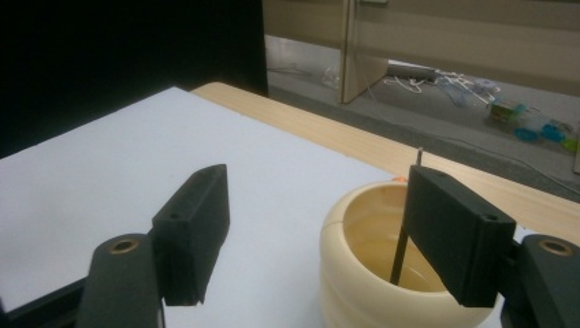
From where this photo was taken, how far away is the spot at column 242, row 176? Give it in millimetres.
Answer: 373 millimetres.
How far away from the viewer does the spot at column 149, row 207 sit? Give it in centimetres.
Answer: 34.0 centimetres.
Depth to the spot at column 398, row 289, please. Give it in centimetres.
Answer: 14.8 centimetres.
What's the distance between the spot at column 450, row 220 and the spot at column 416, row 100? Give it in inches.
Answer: 84.6 inches.
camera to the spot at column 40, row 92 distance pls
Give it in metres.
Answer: 0.777 metres.
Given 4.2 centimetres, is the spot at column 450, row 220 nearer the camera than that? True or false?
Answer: False.
